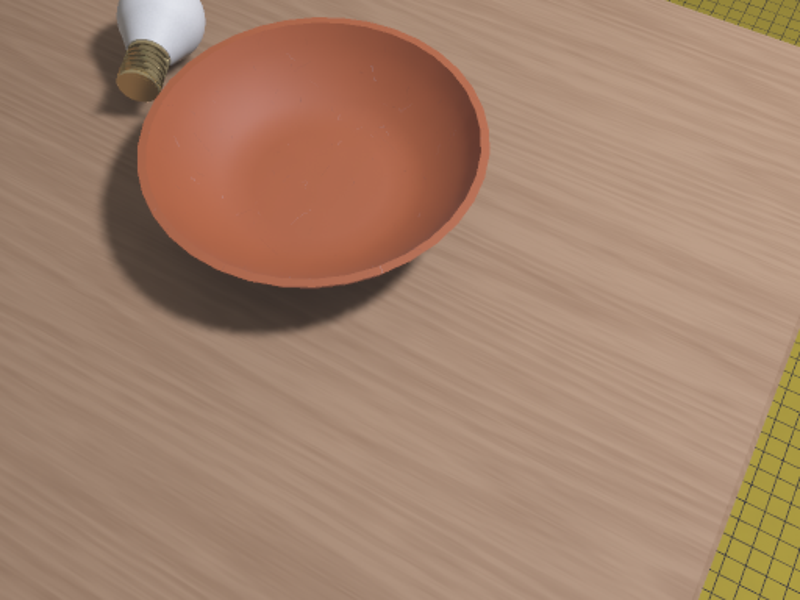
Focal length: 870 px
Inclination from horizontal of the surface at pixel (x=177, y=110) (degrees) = 57
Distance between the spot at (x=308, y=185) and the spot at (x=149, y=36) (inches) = 3
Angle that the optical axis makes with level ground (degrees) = 59
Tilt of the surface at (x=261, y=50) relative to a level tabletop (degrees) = 57
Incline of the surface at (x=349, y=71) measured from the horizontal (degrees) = 44
